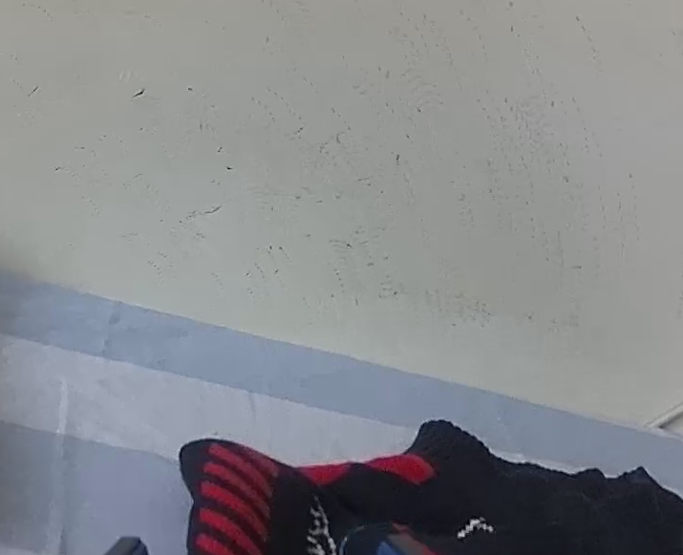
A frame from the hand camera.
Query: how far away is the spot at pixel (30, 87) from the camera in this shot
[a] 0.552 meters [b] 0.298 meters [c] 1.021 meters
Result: b
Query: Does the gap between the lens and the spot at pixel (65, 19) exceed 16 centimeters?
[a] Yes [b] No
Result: a
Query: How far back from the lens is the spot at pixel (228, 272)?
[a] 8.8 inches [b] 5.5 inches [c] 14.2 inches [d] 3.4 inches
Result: c
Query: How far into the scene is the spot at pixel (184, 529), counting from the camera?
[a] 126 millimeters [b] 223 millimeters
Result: b
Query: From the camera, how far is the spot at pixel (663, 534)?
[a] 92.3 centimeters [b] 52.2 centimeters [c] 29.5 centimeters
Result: c
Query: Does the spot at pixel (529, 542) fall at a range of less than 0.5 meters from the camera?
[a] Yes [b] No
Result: a
